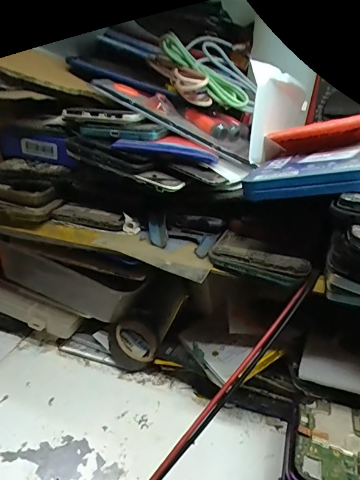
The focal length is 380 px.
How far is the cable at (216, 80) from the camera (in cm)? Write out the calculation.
Opposite edges: (160, 40), (247, 110)
True size ≈ 10.8 cm
Apparent size = √((247 − 160)² + (110 − 40)²) = 112 px
Distance from the camera = focal length × true size / apparent size = 380 × 10.8 / 112 = 36.6 cm
